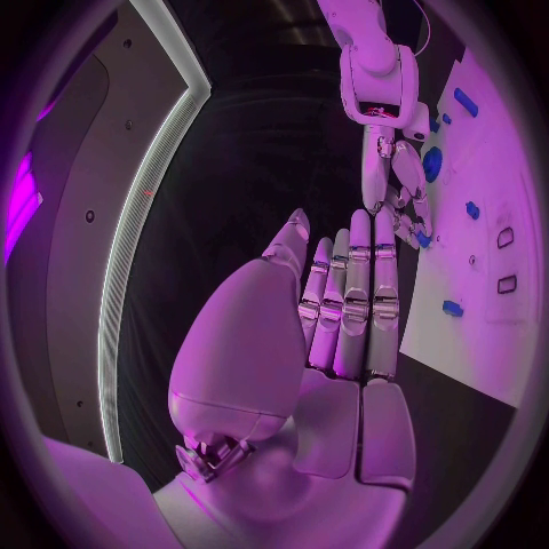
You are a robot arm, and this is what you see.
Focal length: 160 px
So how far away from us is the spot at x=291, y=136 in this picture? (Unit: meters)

0.647

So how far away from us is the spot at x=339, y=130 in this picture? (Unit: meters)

0.586

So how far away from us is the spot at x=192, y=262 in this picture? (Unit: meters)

0.686

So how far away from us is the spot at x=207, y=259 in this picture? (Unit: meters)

0.663

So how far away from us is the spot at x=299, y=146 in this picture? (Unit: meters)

0.625

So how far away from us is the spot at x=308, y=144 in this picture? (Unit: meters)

0.615

